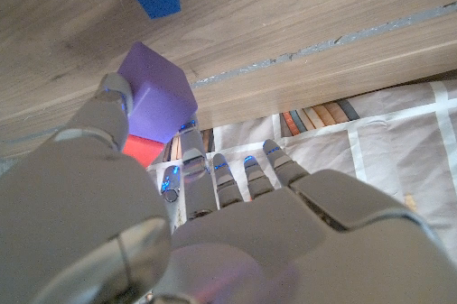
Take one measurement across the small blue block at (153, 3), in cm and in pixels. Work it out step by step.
Real size ≈ 2.8 cm
Opposite edges: (140, 3), (179, 3)
Apparent size = 179 − 140 = 39 px
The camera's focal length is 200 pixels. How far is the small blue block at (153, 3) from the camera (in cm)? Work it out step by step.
Depth = focal length × real size ÷ apparent size = 200 × 2.8 ÷ 39 = 14.4 cm
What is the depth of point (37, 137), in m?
0.480
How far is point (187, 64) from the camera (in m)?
0.271
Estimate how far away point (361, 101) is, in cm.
45.8
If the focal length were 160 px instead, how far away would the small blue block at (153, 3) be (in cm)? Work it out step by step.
Depth = focal length × real size ÷ apparent size = 160 × 2.8 ÷ 39 = 11.5 cm
